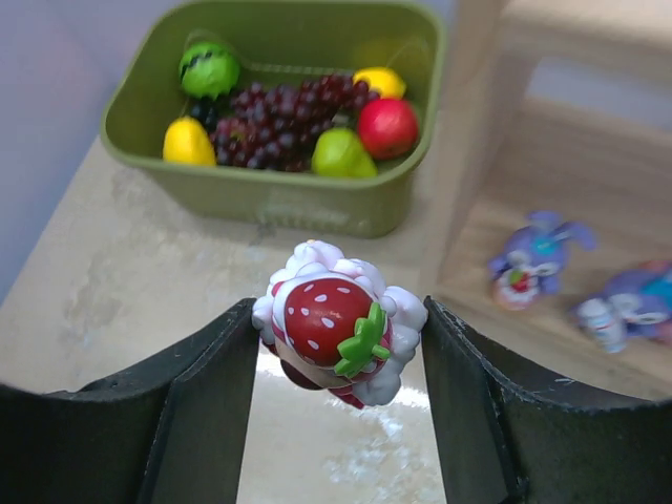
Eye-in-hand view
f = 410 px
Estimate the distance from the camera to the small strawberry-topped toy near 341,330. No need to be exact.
113 mm
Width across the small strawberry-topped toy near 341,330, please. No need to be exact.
53 mm
